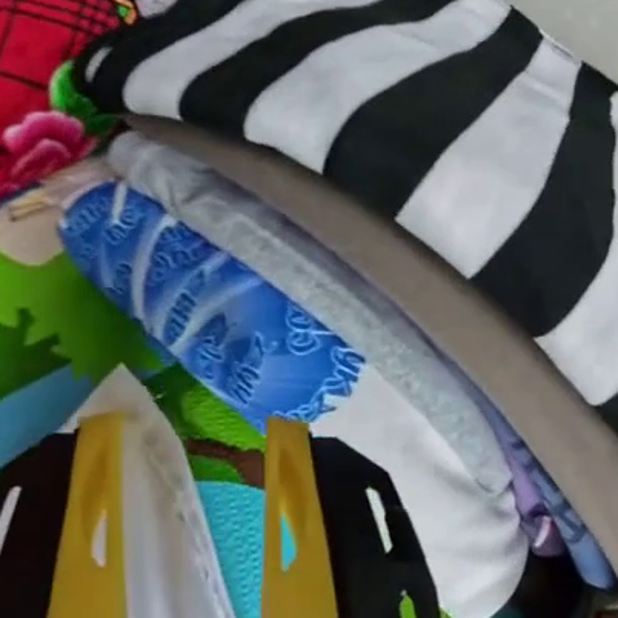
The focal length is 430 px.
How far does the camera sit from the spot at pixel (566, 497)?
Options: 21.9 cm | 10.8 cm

21.9 cm

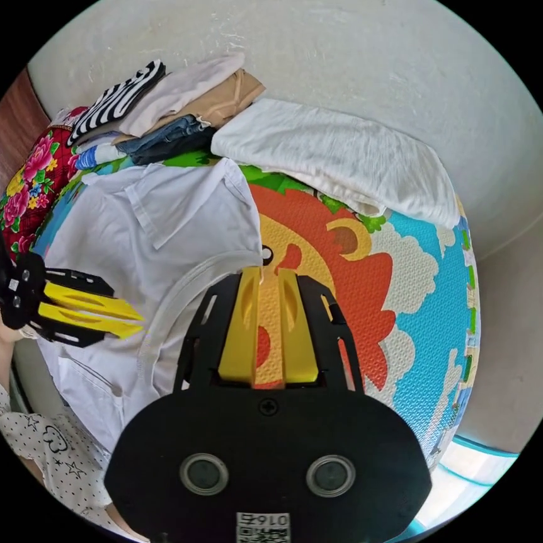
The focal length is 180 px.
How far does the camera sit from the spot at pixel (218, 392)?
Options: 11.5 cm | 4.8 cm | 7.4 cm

4.8 cm

